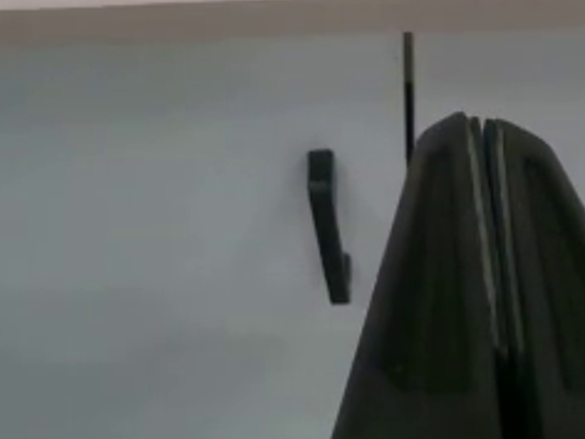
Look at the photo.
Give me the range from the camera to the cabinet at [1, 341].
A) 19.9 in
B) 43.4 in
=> A)
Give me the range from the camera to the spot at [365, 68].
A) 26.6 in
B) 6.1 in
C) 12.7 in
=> C)
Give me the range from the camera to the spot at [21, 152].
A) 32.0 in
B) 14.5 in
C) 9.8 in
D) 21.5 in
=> B)
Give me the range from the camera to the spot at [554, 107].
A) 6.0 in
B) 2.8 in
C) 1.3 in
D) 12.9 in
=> D)
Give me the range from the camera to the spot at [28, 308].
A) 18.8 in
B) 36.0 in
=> A)
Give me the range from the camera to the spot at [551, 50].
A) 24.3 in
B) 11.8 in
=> B)
